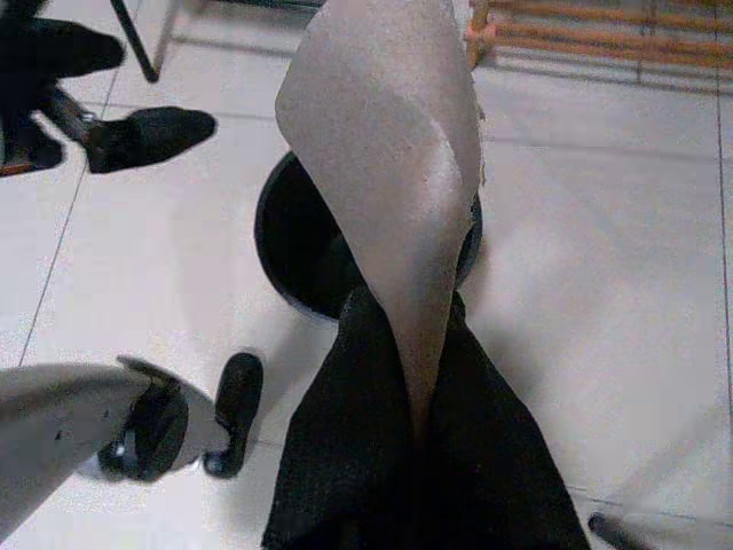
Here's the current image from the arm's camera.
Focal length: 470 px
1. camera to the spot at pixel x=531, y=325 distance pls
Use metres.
That's 0.716 metres.
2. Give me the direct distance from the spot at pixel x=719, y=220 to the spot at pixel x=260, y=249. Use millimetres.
Around 716 millimetres.
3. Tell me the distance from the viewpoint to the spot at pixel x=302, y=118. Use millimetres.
That's 84 millimetres.
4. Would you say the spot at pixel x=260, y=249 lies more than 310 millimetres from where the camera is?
yes
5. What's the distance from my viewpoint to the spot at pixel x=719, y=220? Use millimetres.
Approximately 736 millimetres.
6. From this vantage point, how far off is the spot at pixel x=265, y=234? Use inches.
21.1 inches.
